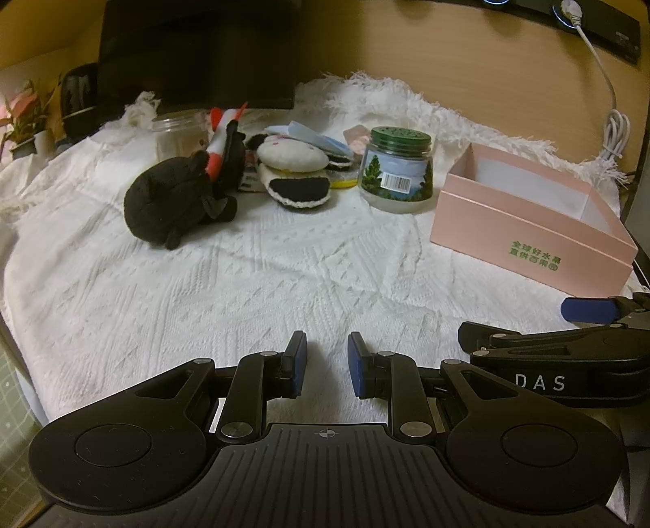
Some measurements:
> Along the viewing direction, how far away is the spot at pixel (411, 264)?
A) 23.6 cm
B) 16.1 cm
A
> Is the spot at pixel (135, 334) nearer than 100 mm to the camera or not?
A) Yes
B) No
B
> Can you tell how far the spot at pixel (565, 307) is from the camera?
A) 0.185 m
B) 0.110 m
A
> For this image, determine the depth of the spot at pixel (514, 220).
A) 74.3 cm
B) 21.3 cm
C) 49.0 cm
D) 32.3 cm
B
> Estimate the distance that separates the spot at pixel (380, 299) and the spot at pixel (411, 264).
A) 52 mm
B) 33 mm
A
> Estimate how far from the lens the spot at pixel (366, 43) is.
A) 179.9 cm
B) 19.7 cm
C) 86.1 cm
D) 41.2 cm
D
